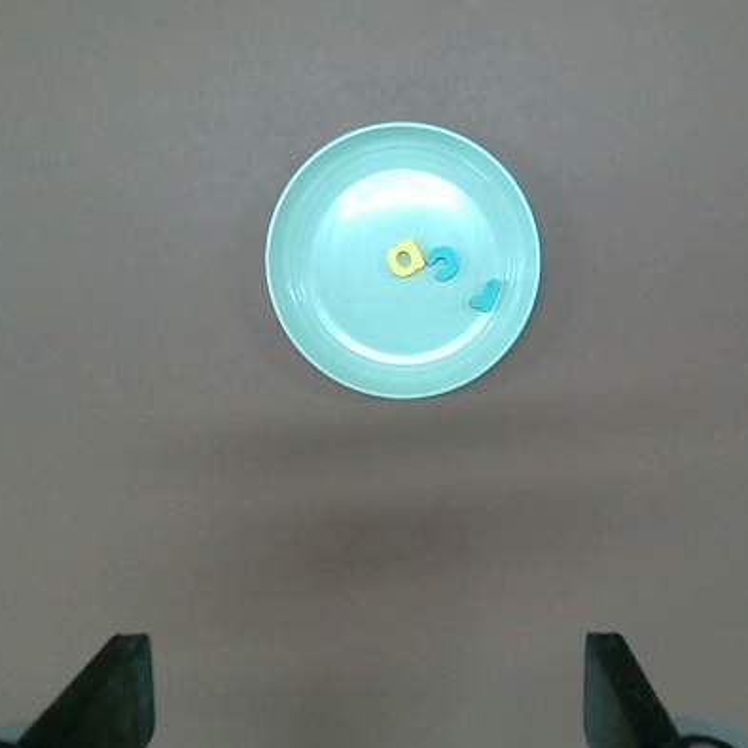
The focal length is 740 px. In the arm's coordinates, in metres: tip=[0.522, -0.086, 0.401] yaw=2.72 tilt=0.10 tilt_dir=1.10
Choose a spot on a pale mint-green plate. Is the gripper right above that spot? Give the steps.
Pale mint-green plate: pixel (387, 334)
Going straight down, the gripper lands at: (405, 353)
Error right in the image ≈ -0.013 m
Error up in the image ≈ 0.015 m
Image right, in the arm's axes = (cos(yaw), sin(yaw)) = (cos(2.72), sin(2.72)) = (-0.912, 0.409)
Image up, in the arm's axes = (-sin(yaw), cos(yaw)) = (-0.409, -0.912)
Move = error right * image right + error up * image up = -0.013 * (-0.912, 0.409) + 0.015 * (-0.409, -0.912) = (0.006, -0.019) m
Target = tip + move = (0.522, -0.086) + (0.006, -0.019) = (0.528, -0.105) m
Length of the move = sqrt(0.006^2 + (-0.019)^2) = 0.01992 m
Lined up (within 0.02 m)? 0.01992 < 0.02, so yes
